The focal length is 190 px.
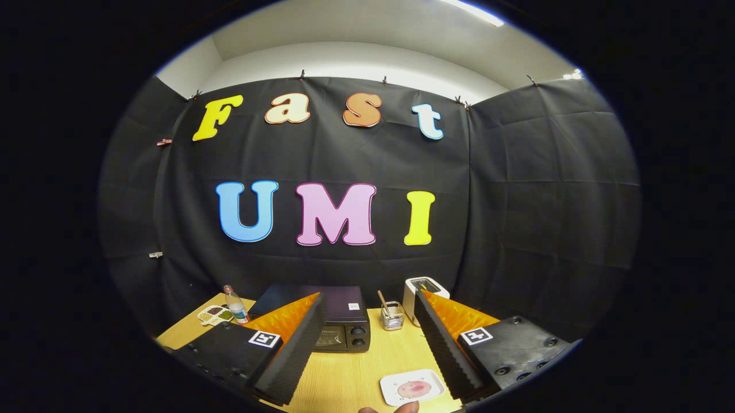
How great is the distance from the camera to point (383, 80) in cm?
81.9

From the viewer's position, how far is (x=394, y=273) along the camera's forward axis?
0.866 m

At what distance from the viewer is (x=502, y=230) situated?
0.774 metres

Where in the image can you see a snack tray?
(215, 314)

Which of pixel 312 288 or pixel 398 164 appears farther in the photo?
pixel 398 164

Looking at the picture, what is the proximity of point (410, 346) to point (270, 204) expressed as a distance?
0.814 meters

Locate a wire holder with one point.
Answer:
(393, 316)

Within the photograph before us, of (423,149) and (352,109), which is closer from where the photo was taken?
(352,109)

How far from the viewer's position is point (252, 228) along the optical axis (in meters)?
0.698

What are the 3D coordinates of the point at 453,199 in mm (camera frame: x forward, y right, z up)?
(937, 435, 91)

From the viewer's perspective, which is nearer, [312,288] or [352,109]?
[312,288]

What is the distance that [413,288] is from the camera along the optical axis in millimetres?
630

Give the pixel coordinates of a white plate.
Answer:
(412, 387)

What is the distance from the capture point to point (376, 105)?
813 millimetres

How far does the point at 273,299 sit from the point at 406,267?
2.076 ft

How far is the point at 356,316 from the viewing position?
415 millimetres

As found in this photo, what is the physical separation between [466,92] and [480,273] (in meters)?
1.417

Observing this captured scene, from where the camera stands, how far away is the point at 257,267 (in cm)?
70.8

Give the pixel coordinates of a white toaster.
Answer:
[410,293]

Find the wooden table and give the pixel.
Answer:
(344, 373)

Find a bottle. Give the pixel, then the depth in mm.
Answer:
(235, 304), 412 mm

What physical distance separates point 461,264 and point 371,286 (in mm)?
542

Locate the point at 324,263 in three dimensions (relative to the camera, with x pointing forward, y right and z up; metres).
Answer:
(0.783, -0.211, -0.246)
